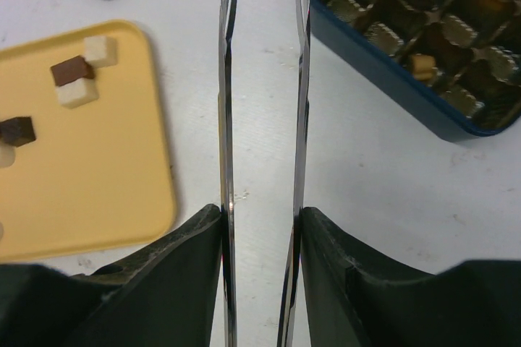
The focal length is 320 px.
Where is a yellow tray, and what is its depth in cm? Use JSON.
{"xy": [80, 198], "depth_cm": 32.5}
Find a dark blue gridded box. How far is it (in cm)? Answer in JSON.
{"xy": [498, 43], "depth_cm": 25.6}
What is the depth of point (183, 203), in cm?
31.1
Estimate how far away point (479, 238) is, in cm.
27.2
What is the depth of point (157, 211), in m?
0.313
